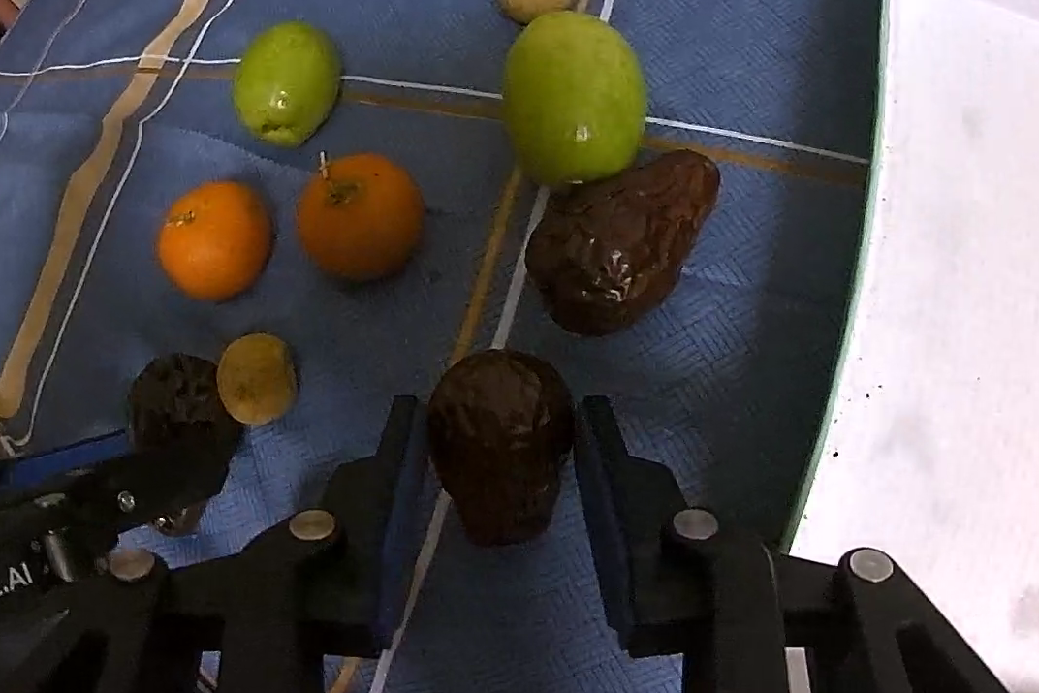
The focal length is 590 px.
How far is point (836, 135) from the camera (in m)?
0.146
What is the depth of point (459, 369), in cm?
11.9
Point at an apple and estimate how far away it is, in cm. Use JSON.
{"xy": [575, 95], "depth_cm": 14.0}
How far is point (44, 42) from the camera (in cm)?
36.7
